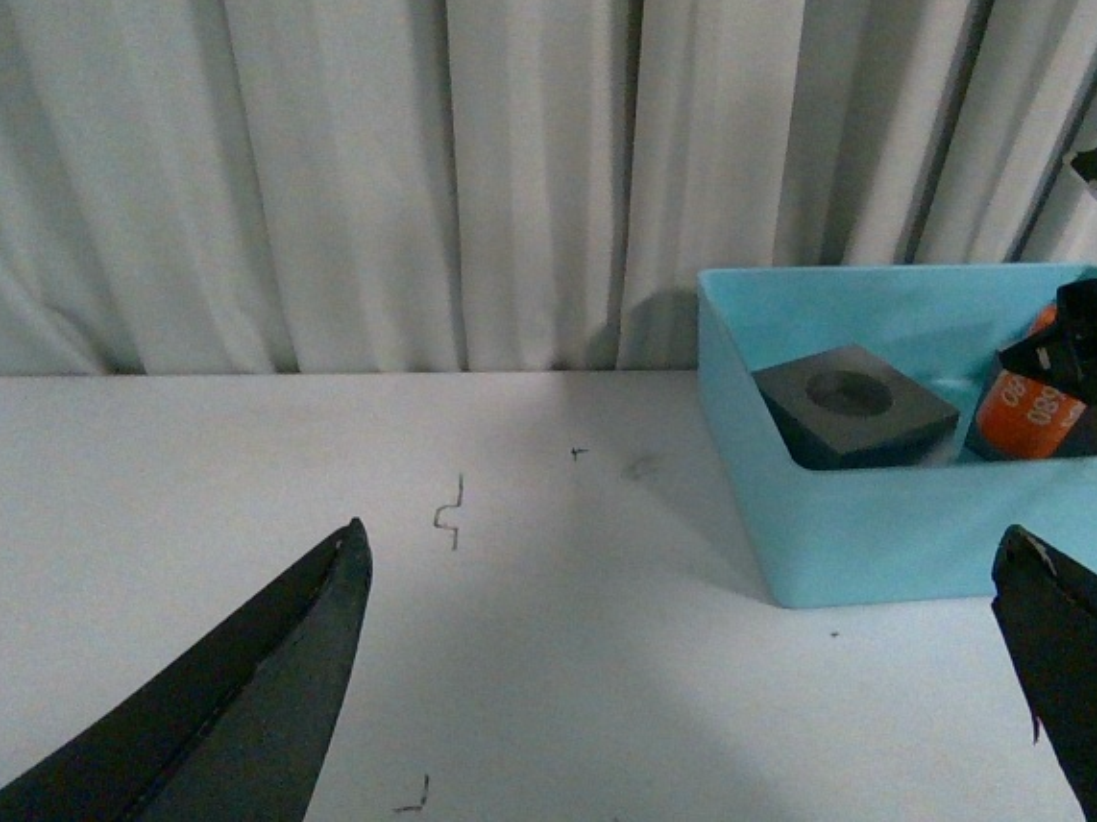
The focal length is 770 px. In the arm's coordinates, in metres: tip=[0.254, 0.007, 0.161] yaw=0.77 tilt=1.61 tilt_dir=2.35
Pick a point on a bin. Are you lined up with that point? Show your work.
Bin: pixel (888, 536)
Spot straight below the gripper: below the picture
Offset right in the picture ≈ 0.144 m
Offset up in the picture ≈ 0.221 m
Picture right, in the arm's axes = (cos(yaw), sin(yaw)) = (cos(0.77), sin(0.77)) = (0.718, 0.696)
Picture up, in the arm's axes = (-sin(yaw), cos(yaw)) = (-0.696, 0.718)
Move = offset right · picture right + offset up · picture up = 0.144 · (0.718, 0.696) + 0.221 · (-0.696, 0.718) = (-0.050, 0.259) m
Target = tip + move = (0.254, 0.007) + (-0.050, 0.259) = (0.204, 0.266) m
Length of the move = √((-0.050)² + 0.259²) = 0.264 m
Lined up (within 0.02 m)? 0.264 ≥ 0.02, so no
